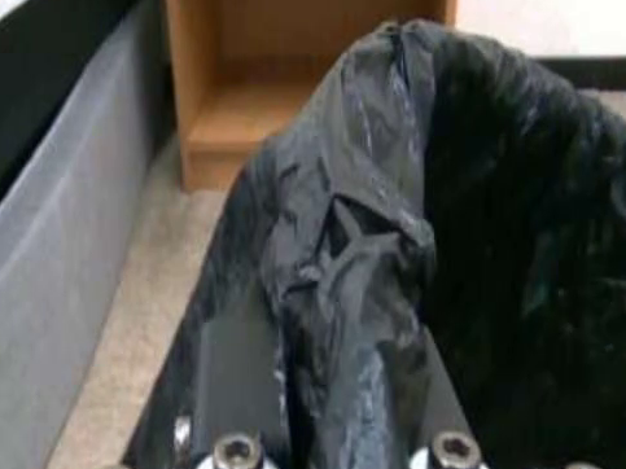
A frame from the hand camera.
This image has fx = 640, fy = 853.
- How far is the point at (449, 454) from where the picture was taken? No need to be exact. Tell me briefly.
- About 4 in.
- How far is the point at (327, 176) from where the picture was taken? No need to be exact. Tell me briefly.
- About 5 in.
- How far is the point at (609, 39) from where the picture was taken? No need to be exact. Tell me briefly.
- About 47 in.
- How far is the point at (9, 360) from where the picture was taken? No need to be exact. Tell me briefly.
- About 21 in.
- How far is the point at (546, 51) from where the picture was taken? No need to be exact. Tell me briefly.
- About 48 in.
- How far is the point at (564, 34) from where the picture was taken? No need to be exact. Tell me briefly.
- About 47 in.
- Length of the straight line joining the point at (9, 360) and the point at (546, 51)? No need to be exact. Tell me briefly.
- 40 in or so.
